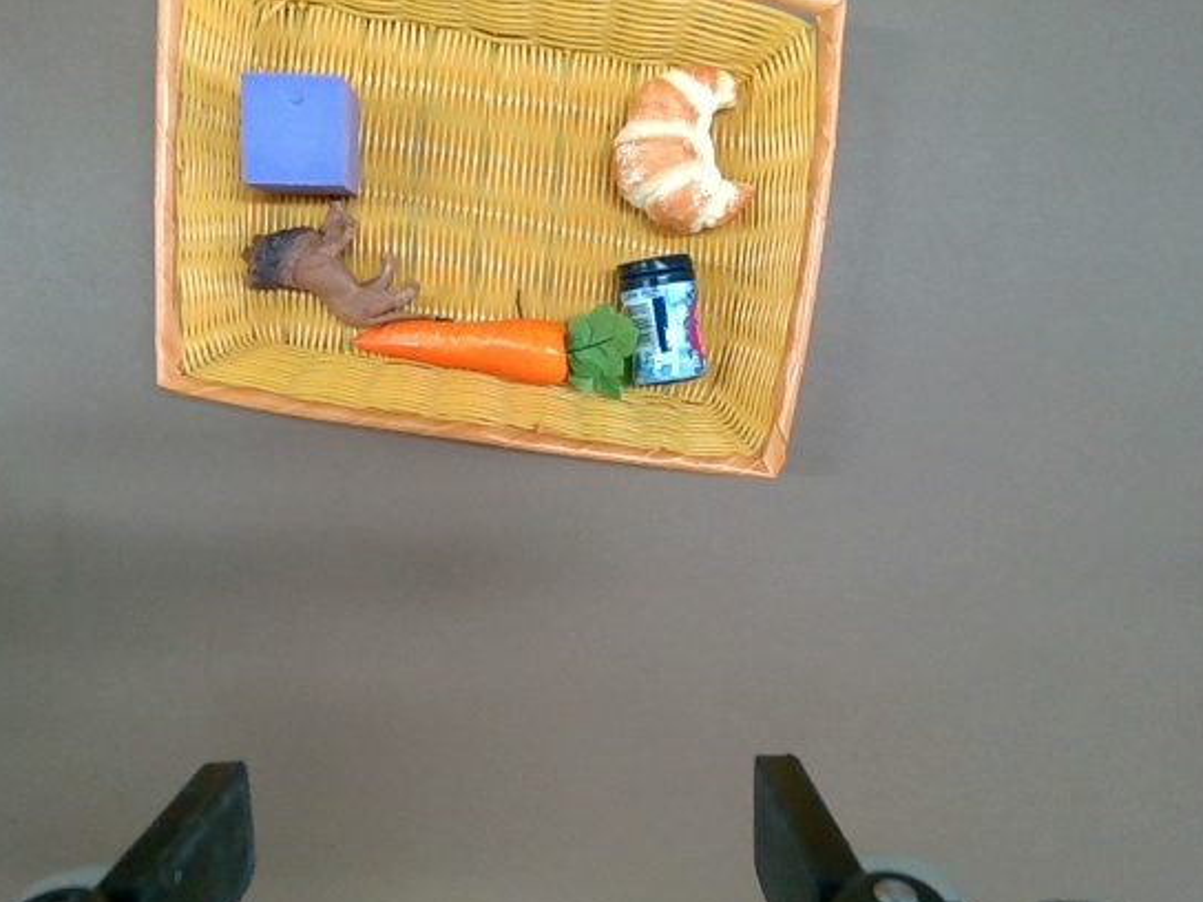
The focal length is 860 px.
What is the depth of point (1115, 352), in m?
0.586
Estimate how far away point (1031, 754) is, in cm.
63.6
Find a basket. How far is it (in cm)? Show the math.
Pixel: (496, 56)
Endpoints: (157, 144), (821, 236)
Size in pixels = √((821 − 157)² + (236 − 144)²) = 670 px
Real size ≈ 39.6 cm
Distance = focal length × real size ÷ size in pixels = 860 × 39.6 ÷ 670 = 50.8 cm
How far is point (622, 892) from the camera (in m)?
0.652
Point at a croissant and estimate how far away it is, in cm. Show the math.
Pixel: (668, 173)
Endpoints: (667, 71), (692, 233)
Size in pixels = √((692 − 667)² + (233 − 71)²) = 164 px
Real size ≈ 9.8 cm
Distance = focal length × real size ÷ size in pixels = 860 × 9.8 ÷ 164 = 51.4 cm
